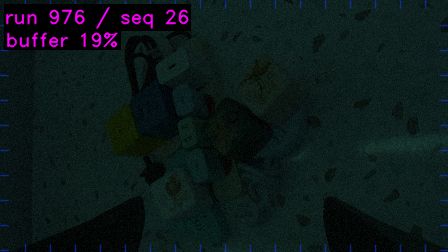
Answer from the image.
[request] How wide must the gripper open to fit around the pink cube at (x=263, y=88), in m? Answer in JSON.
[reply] {"answer_m": 0.073}
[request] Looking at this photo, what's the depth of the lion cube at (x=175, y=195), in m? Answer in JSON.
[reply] {"answer_m": 0.398}
